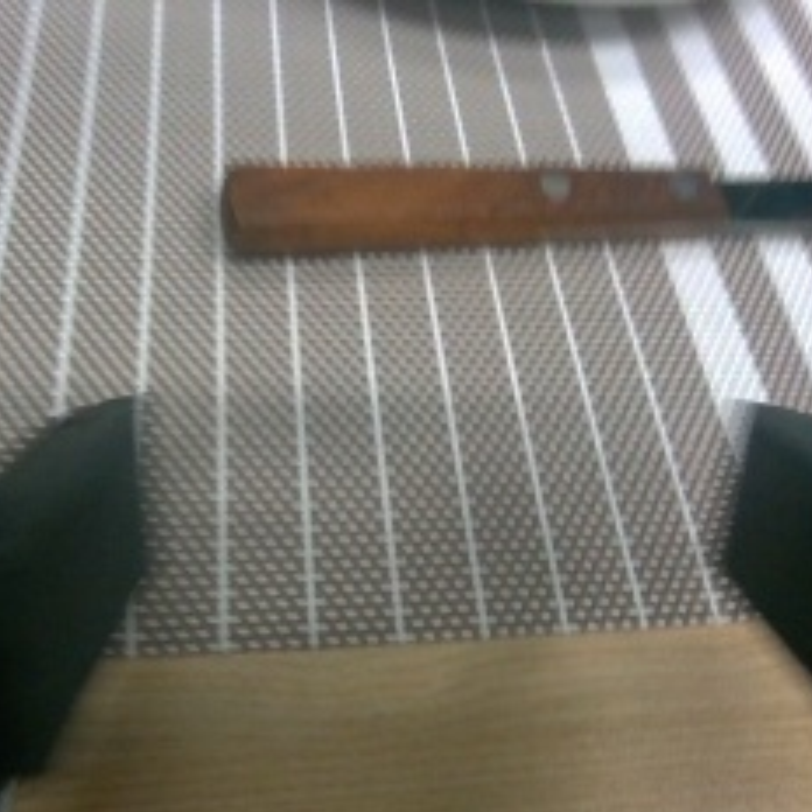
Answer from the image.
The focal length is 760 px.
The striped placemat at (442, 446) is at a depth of 127mm.
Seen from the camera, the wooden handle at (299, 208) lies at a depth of 132mm.
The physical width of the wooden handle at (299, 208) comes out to 14mm.
